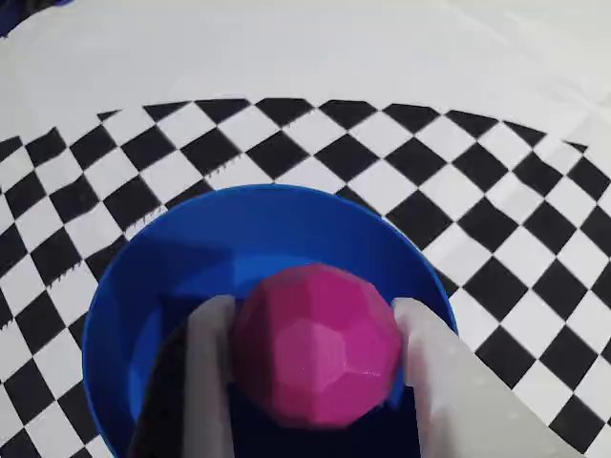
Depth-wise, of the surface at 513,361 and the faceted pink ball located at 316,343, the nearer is the faceted pink ball located at 316,343.
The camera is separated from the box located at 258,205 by 6 inches.
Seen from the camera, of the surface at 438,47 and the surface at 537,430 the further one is the surface at 438,47.
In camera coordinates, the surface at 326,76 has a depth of 9 inches.
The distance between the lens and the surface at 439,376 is 3 inches.
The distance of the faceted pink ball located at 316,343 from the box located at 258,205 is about 3 inches.
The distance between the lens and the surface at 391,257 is 6 inches.
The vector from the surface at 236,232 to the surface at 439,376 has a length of 4 inches.
